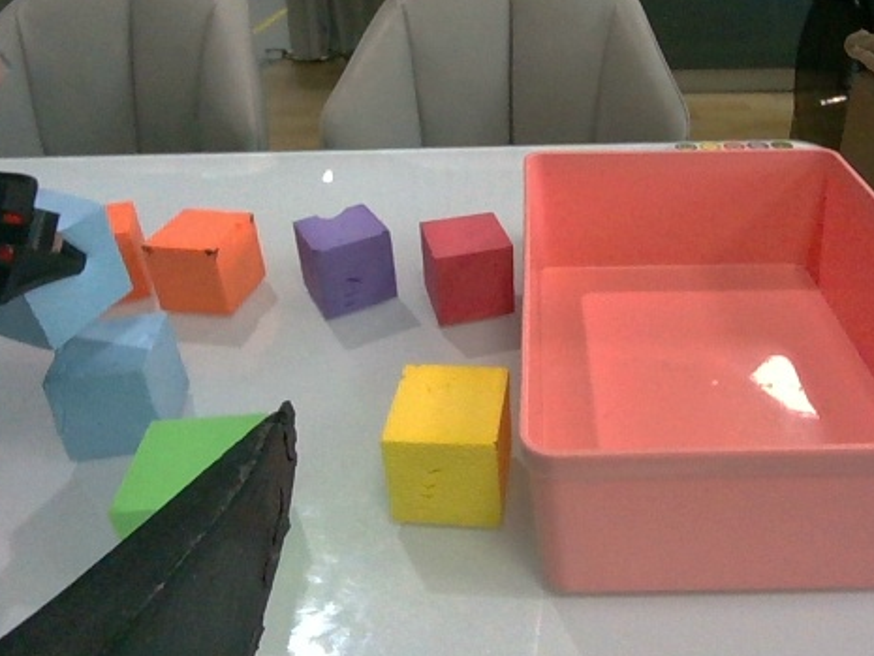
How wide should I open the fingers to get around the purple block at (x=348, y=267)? Roughly 2.8 in.
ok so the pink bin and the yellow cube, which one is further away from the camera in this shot The pink bin.
